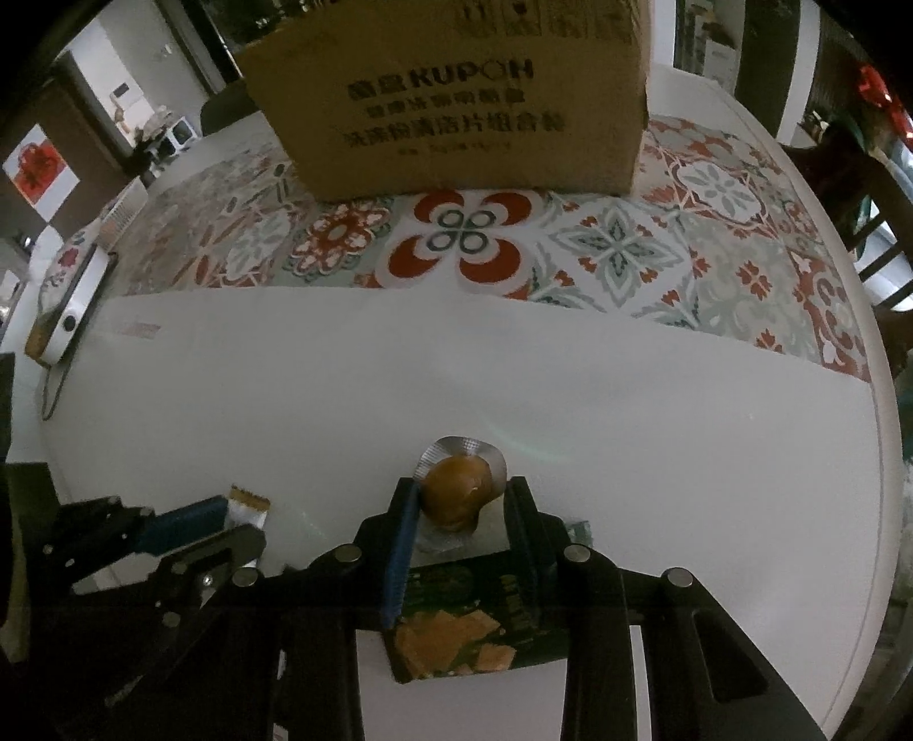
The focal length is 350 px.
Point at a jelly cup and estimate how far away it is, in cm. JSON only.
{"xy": [460, 493], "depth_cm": 11.2}
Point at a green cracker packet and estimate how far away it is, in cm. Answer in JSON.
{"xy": [457, 633], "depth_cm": 10.4}
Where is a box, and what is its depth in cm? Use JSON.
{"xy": [457, 109], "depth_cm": 14.5}
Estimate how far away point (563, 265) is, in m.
0.169
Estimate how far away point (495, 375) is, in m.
0.152
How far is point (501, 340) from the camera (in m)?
0.158
